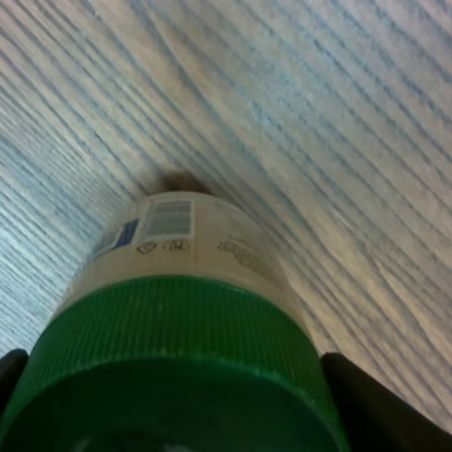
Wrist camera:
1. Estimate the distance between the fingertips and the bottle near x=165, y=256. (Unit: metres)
0.029
